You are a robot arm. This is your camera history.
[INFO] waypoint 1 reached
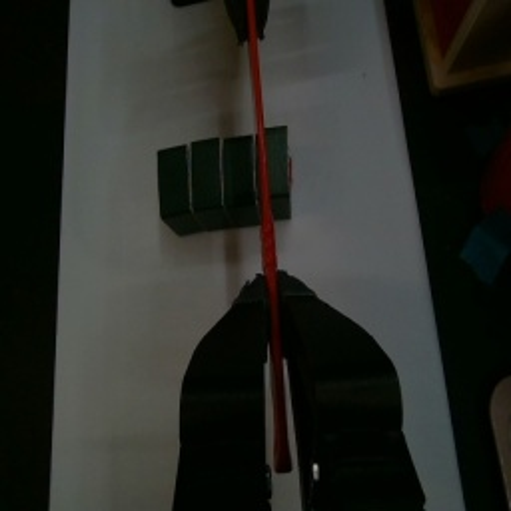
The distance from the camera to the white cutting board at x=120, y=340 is 22.3 centimetres.
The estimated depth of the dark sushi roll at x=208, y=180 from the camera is 19.3 centimetres.
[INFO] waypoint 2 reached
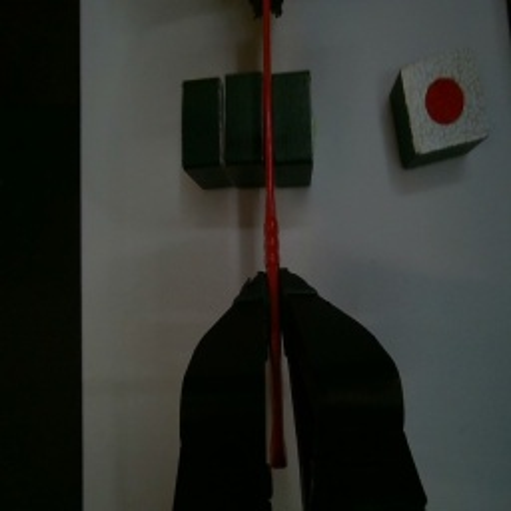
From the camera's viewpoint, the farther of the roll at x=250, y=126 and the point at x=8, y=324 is the point at x=8, y=324.
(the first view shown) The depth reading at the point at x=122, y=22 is 26.4 centimetres.
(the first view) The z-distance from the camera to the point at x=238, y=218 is 20.8 centimetres.
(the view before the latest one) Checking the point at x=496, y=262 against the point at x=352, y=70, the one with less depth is the point at x=496, y=262.
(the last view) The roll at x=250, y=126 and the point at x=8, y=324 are 18.5 centimetres apart.
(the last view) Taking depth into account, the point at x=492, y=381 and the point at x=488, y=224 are 6.2 centimetres apart.
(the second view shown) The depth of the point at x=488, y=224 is 16.4 centimetres.
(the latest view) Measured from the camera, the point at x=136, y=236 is 19.2 centimetres away.
